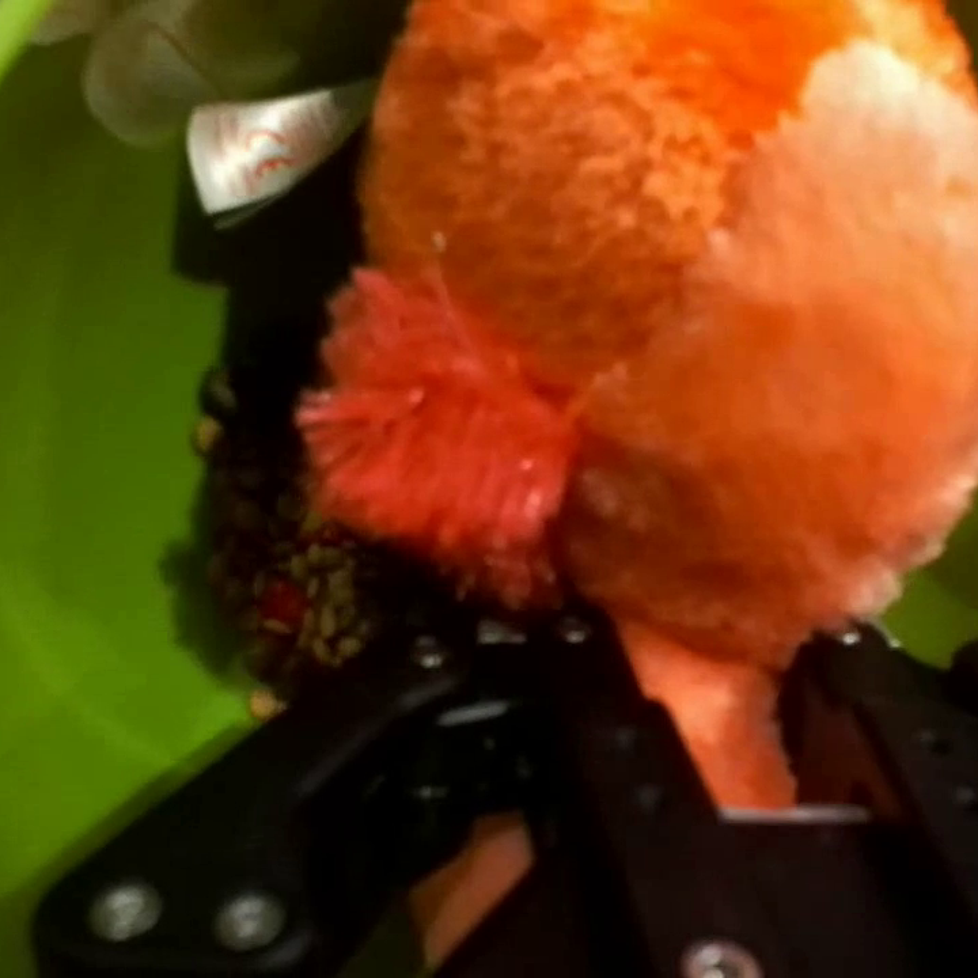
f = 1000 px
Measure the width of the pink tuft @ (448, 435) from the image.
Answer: 32 millimeters
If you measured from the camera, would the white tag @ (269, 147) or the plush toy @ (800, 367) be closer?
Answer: The plush toy
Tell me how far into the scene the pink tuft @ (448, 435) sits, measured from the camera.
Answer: 120 millimeters
